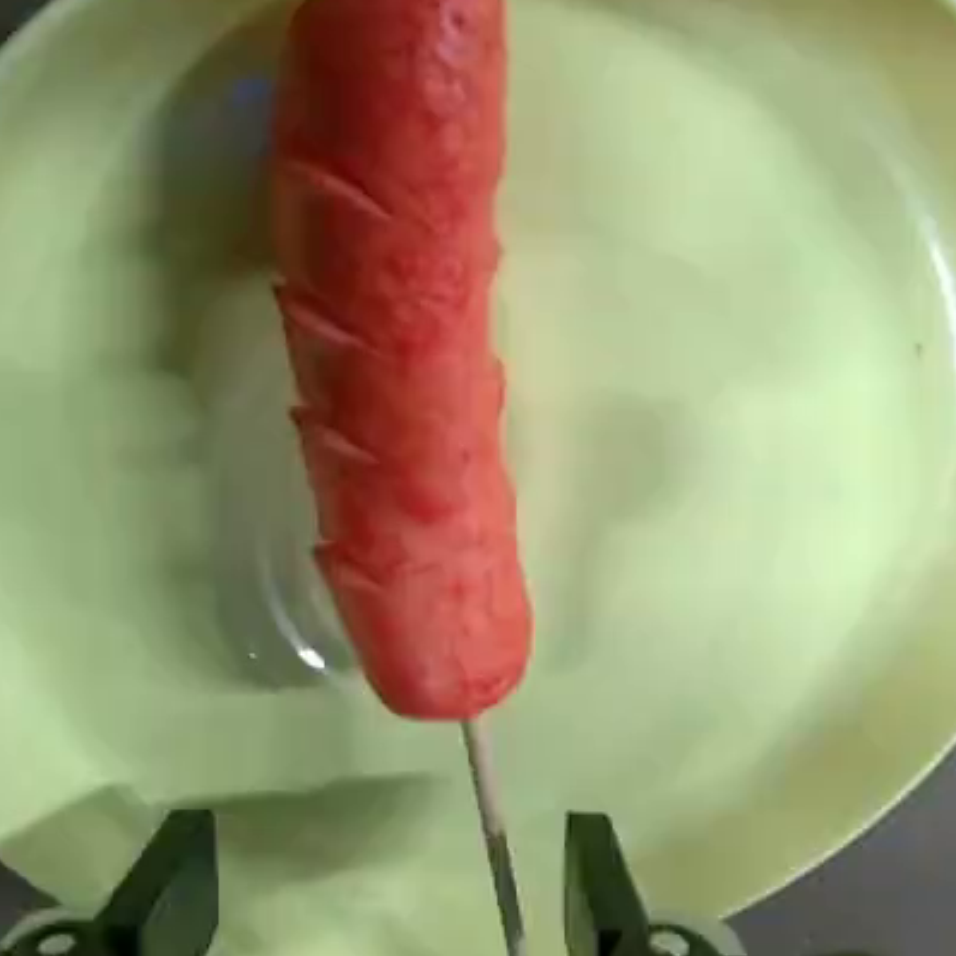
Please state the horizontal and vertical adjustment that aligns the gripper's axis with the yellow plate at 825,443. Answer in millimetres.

Right 71 mm and up 69 mm.

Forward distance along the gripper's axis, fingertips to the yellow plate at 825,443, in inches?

0.3 in.

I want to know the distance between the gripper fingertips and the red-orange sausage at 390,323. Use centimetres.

9.2 cm.

